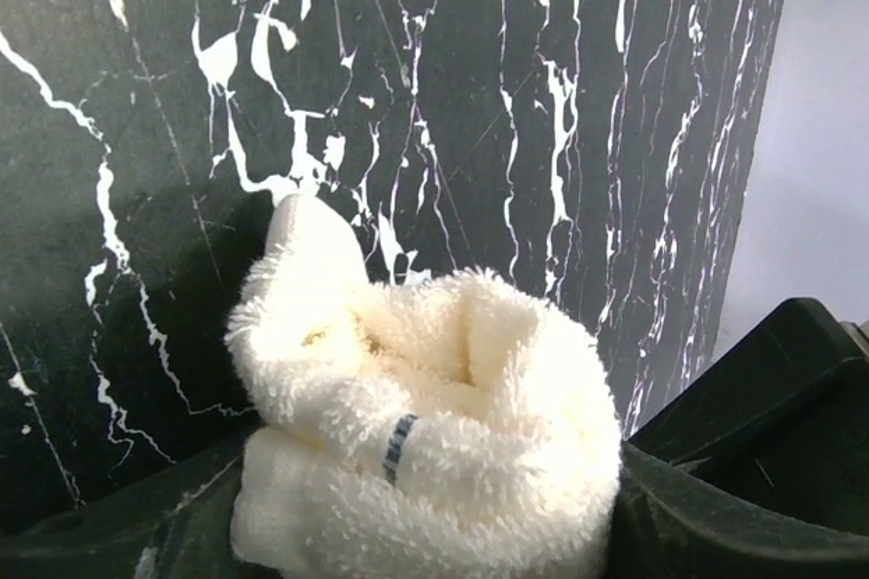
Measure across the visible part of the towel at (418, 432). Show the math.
True size: about 6.0 cm
Opposite edges: (255, 432), (620, 432)
Size in pixels = 620 - 255 = 365 px
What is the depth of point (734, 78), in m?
0.418
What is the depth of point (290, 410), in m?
0.094
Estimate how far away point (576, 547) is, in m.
0.088
